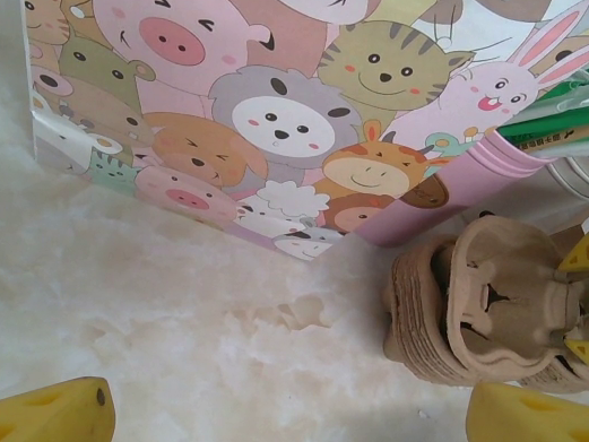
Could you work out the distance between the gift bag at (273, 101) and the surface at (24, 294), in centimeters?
That's roughly 18.7cm.
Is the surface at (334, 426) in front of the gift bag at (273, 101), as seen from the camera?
no
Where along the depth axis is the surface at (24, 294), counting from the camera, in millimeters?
256mm.
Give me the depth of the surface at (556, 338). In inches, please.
Estimated at 12.3in.
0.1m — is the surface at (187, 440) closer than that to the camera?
no
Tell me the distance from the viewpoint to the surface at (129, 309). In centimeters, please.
28.1cm, roughly.
